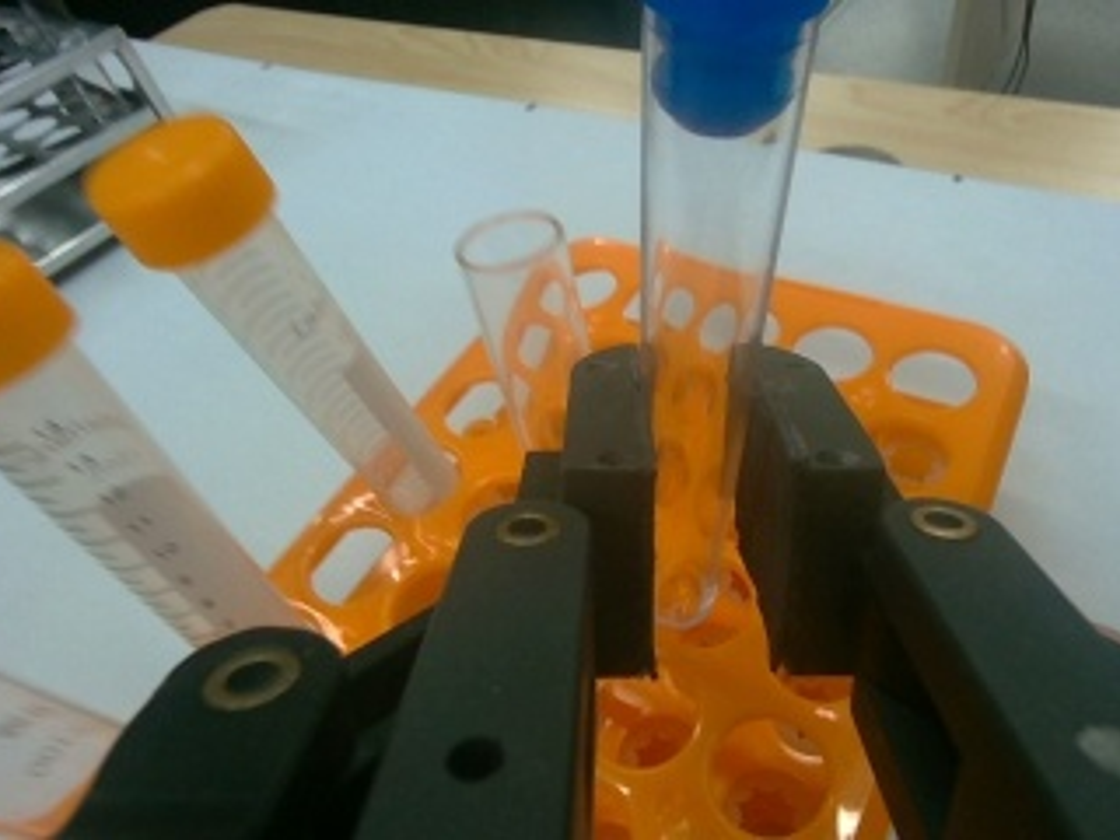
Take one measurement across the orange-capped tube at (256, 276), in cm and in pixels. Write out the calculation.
True span ≈ 8.2 cm
Endpoints: (138, 138), (443, 494)
Span in pixels = √((443 − 138)² + (494 − 138)²) = 469 px
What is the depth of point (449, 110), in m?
0.380
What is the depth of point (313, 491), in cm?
23.1
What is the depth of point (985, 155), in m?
0.327
